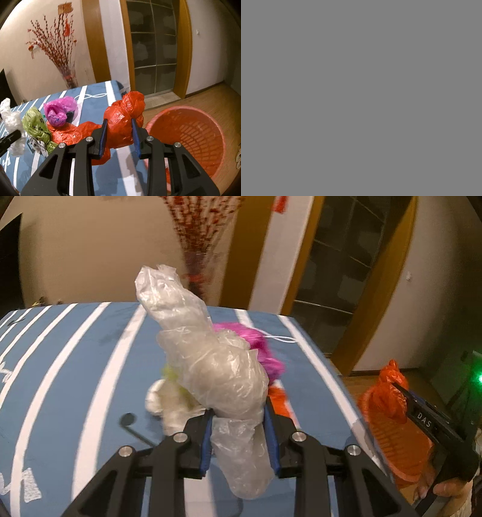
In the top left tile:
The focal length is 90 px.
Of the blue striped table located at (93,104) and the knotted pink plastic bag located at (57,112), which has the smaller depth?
the knotted pink plastic bag

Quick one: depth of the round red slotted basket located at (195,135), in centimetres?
approx. 26 cm

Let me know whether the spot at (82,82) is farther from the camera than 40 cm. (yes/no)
yes

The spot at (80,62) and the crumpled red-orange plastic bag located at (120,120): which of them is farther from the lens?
the spot at (80,62)

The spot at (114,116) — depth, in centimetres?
approx. 11 cm

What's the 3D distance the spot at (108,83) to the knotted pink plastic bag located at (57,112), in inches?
approx. 12 in

